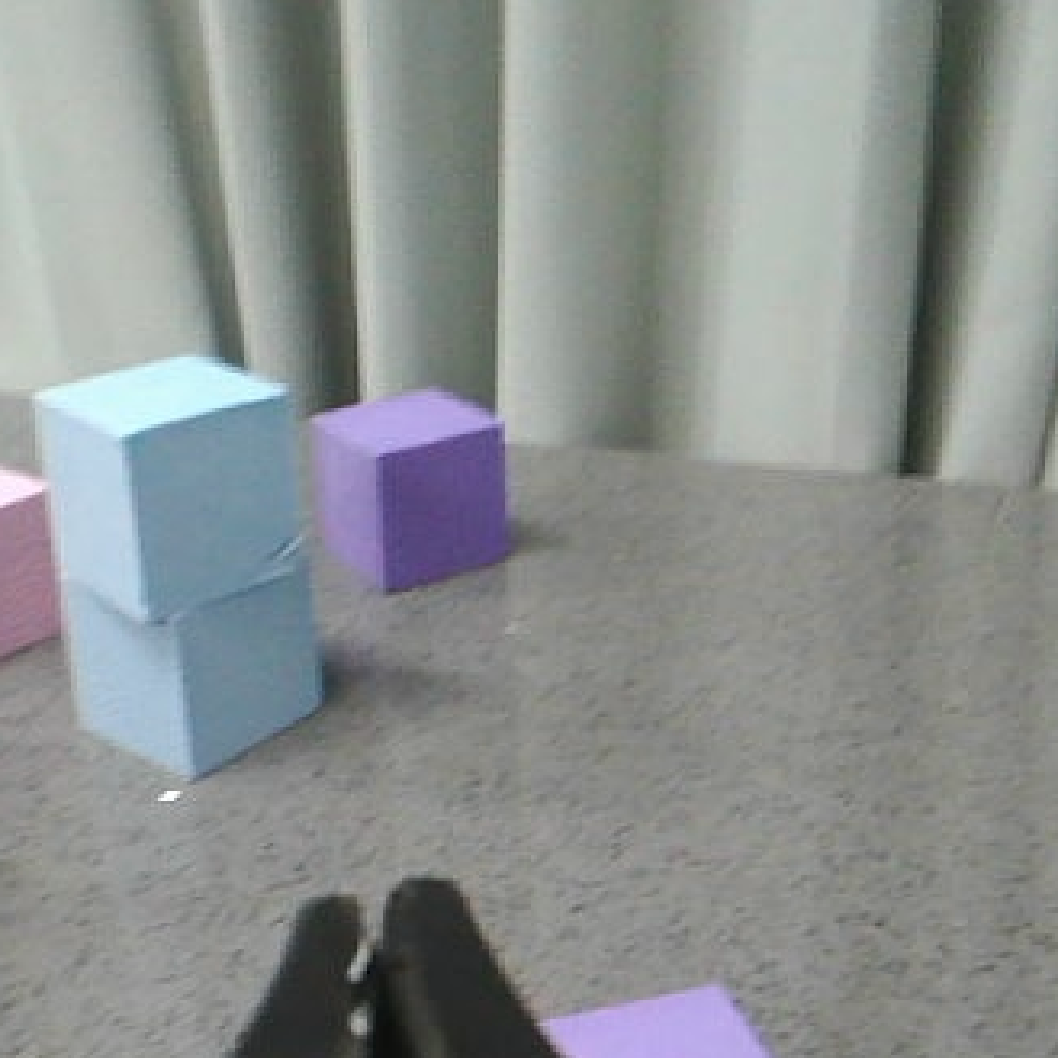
Could you tell me whether the purple cube @ <410, 467> would fit into a gap 0.12 meters wide? Answer yes or no.
Answer:
Yes
If I'm looking through this camera, how far away is the pale blue block @ <165, 455>? Reply in plain English.
Answer:
Maybe 0.473 meters.
Judging by the image, how wide do you think the pale blue block @ <165, 455> is? Reply in plain English.
Answer:
0.079 meters or so.
Depth reading at the purple cube @ <410, 467>? Reply in plain English.
Answer:
Roughly 0.621 meters.
